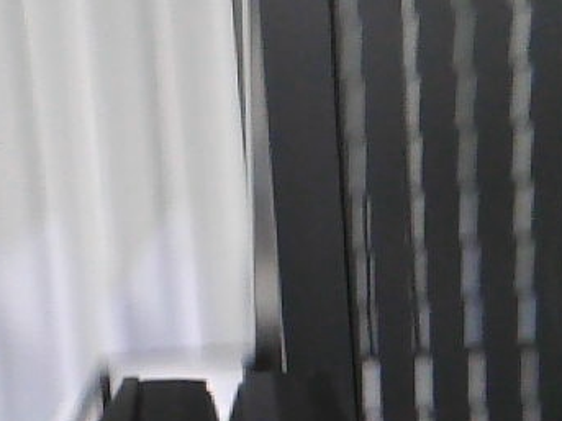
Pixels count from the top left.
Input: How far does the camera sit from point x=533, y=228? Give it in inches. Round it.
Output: 10 inches
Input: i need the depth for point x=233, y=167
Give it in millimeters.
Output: 990 millimeters
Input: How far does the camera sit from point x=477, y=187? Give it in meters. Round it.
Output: 0.24 meters
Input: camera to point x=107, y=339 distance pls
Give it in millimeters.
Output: 995 millimeters
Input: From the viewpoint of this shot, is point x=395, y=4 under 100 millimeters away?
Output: No
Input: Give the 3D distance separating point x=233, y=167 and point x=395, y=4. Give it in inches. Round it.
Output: 30 inches
